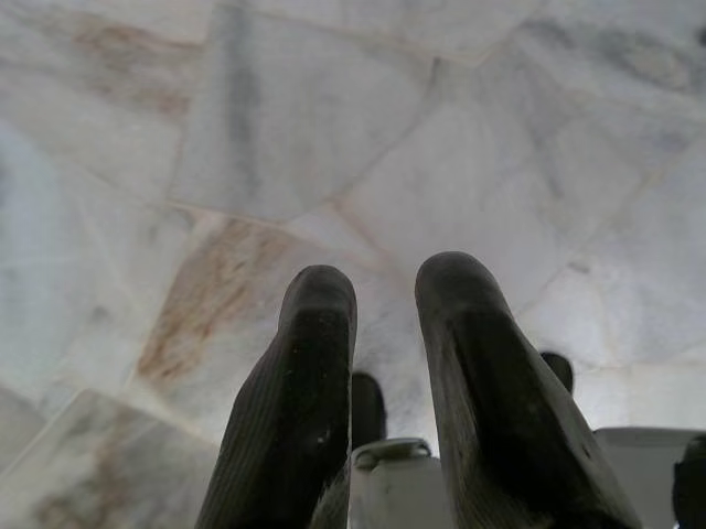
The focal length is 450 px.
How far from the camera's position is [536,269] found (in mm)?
664

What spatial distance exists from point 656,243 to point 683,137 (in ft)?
0.574

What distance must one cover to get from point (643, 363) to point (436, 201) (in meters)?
0.396

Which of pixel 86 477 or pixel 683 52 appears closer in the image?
pixel 86 477

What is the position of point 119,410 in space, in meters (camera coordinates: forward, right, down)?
(0.618, -0.335, 0.202)

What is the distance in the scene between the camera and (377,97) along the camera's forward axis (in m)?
0.666

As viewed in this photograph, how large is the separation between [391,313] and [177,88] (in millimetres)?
455

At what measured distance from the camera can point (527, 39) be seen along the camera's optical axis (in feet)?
2.260

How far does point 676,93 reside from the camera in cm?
69.9

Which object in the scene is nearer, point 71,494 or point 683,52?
point 71,494

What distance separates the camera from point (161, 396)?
0.622m

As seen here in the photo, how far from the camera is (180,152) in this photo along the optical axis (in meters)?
0.643

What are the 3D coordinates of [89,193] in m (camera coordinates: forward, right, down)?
(0.633, -0.386, -0.104)

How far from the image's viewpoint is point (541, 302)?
2.172 feet

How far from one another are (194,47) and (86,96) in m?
0.172

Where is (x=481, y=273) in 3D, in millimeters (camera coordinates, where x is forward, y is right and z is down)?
(91, 25, 2)

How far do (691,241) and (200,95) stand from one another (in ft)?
2.539

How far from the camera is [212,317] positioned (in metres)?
0.633

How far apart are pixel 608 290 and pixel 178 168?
66.2cm

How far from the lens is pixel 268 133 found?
652 millimetres
